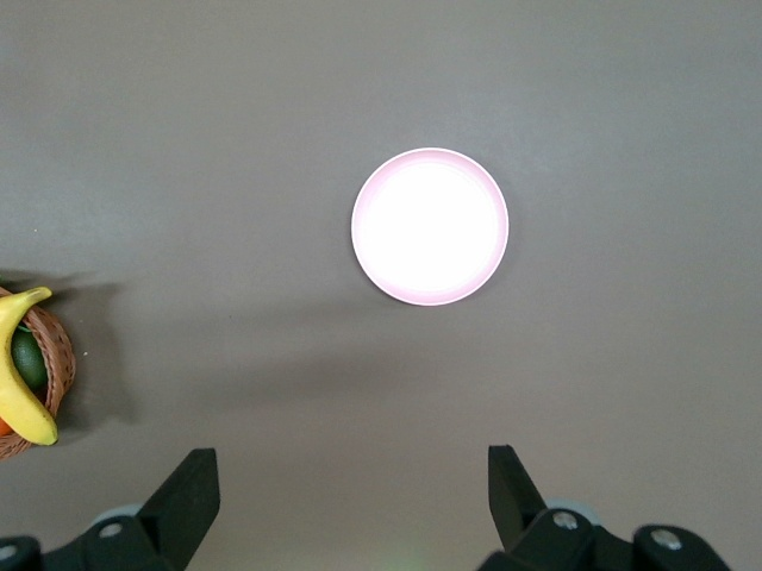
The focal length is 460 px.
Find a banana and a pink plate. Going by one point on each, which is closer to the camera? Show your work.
Banana: pixel (10, 372), depth ≈ 53.7 cm
Pink plate: pixel (430, 226), depth ≈ 59.2 cm
Comparison: 53.7 < 59.2
Closer: banana
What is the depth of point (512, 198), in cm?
59.1
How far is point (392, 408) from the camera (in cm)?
63.5
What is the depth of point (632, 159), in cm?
58.0
